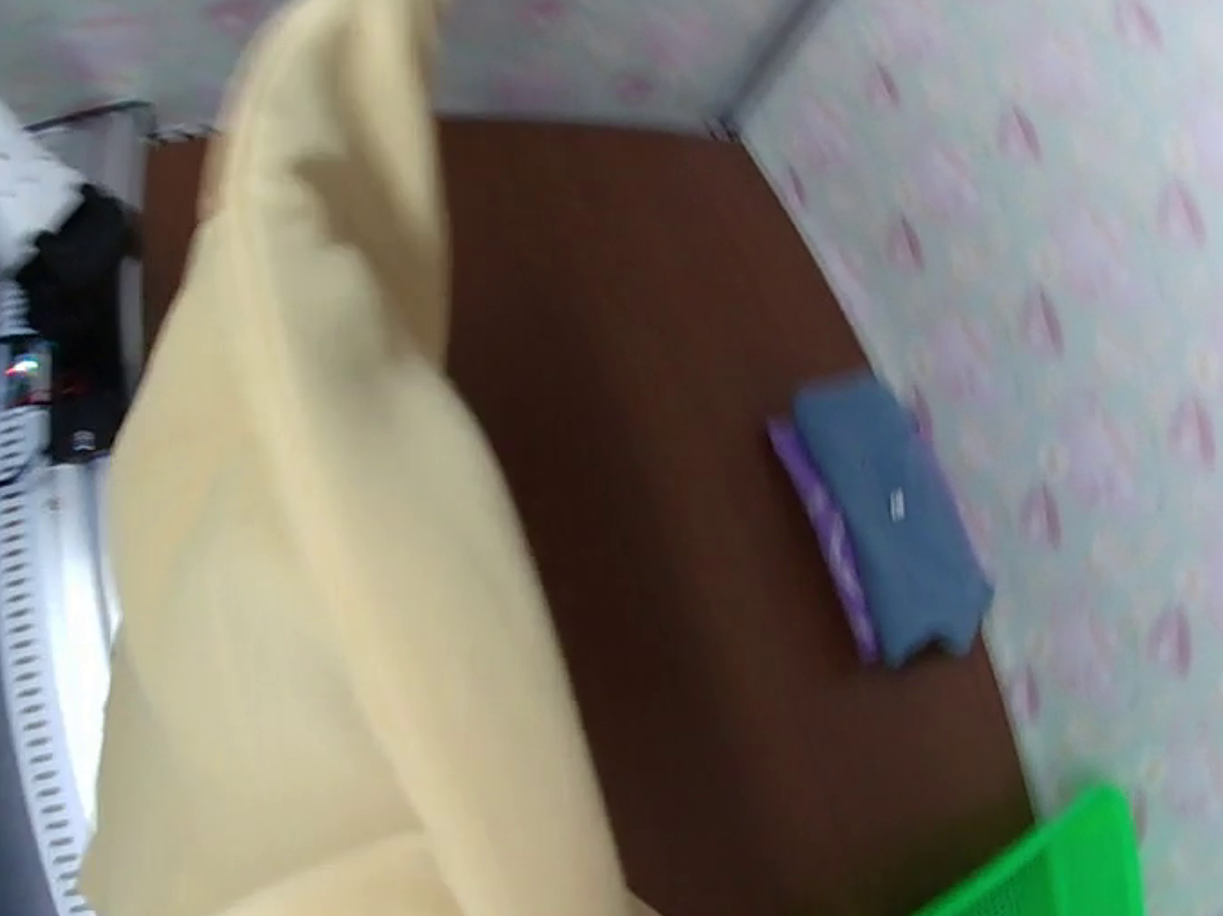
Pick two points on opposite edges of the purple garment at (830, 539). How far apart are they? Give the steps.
Real span ≈ 22.1 cm
Endpoints: (781, 419), (879, 655)
Span in pixels = √((879 − 781)² + (655 − 419)²) = 256 px
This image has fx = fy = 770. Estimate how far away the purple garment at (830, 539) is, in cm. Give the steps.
Depth = focal length × real span / span in pixels = 770 × 22.1 / 256 = 66.5 cm
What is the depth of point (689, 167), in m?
0.742
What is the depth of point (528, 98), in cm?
70.4
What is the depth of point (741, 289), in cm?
70.0
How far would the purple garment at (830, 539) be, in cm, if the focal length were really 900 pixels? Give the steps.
Depth = focal length × real span / span in pixels = 900 × 22.1 / 256 = 77.7 cm
